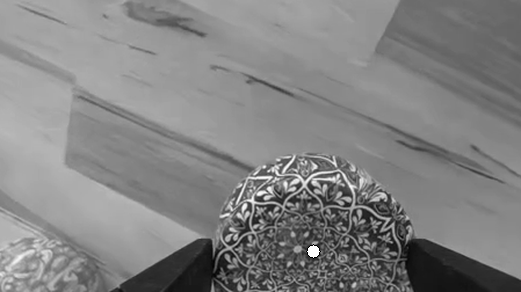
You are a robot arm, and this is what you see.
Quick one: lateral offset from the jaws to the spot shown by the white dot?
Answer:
0.002m left.
